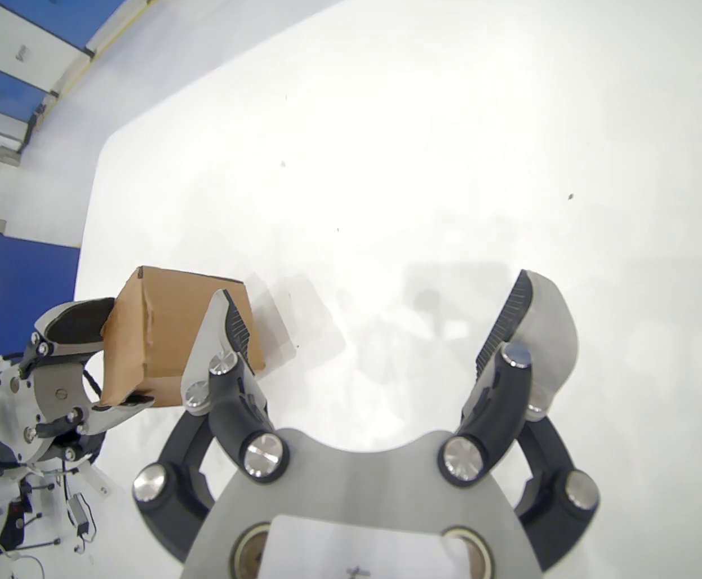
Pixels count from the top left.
How much distance separates the camera from the surface at (618, 165), in millimetres? Return JSON.
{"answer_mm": 150}
Please give distance of the surface at (536, 466) from the surface at (248, 476). Give it in millimetres. Return JSON.
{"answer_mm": 78}
delta depth the surface at (587, 200) vs the surface at (248, 476), in millimetres? Return JSON.
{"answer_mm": 100}
How far is the surface at (285, 386) from me, looking through this camera, in millimetres? Return JSON.
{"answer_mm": 250}
Is the surface at (536, 466) nearer to the camera than the surface at (427, 424), or the other way round? Return JSON.
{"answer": "surface at (536, 466)"}
Find out if the surface at (287, 111) is farther than 620 mm from the camera
Return JSON.
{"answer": false}
What is the direct line distance between the surface at (587, 200) and the surface at (285, 386), in millimetres? Return JSON.
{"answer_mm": 265}
